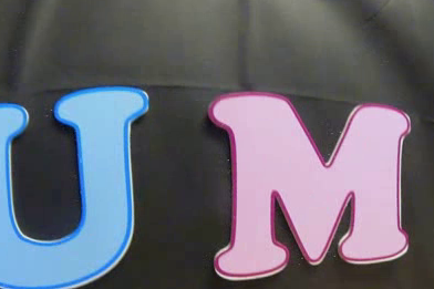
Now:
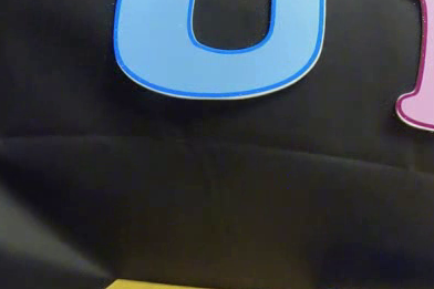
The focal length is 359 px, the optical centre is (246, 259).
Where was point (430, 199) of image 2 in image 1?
out of view
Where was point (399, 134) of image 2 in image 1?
[224, 288]
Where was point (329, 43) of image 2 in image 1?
[140, 215]
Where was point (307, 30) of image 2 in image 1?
[116, 207]
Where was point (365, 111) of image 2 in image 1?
[188, 272]
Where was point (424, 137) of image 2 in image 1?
[249, 284]
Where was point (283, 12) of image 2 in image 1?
[92, 189]
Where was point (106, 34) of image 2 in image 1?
out of view
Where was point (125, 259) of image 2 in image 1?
out of view
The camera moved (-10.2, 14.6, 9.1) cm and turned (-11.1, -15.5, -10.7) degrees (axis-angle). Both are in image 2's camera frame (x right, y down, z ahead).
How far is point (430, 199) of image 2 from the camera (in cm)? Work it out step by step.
In image 1: out of view, so can't triangulate
Estimated depth ≈ 49.2 cm
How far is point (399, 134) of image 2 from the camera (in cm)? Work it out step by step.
In image 1: (224, 288)
Lens distortion: too large to triangulate
Estimated depth ≈ 44.5 cm
